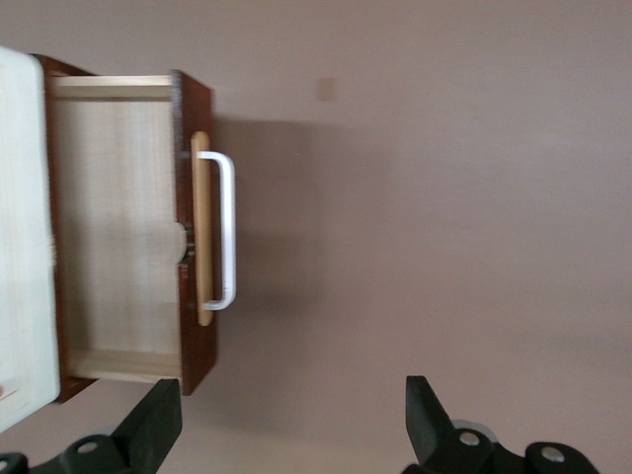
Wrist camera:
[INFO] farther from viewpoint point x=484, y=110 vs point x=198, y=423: Point x=198, y=423
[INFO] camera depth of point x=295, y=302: 56 centimetres
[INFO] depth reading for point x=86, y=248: 45 centimetres
